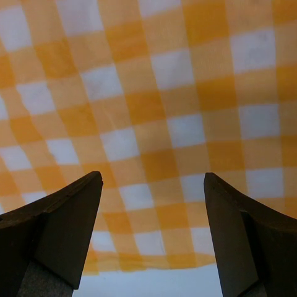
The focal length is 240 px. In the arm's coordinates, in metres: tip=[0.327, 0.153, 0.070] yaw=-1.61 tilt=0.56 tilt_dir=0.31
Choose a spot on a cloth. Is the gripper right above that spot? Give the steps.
Cloth: at (162, 92)
Spot straight below the gripper: (168, 149)
Gap right in the picture ≈ -0.005 m
Gap up in the picture ≈ 0.045 m
Picture right, in the arm's axes = (cos(yaw), sin(yaw)) = (cos(-1.61), sin(-1.61)) = (-0.039, -0.999)
Picture up, in the arm's axes = (-sin(yaw), cos(yaw)) = (0.999, -0.039)
Move = gap right × picture right + gap up × picture up = -0.005 × (-0.039, -0.999) + 0.045 × (0.999, -0.039) = (0.045, 0.003) m
New position = tip + move = (0.327, 0.153) + (0.045, 0.003) = (0.372, 0.156) m
Length of the move = √(0.045² + 0.003²) = 0.045 m
Lined up (within 0.02 m)? 0.045 ≥ 0.02, so no
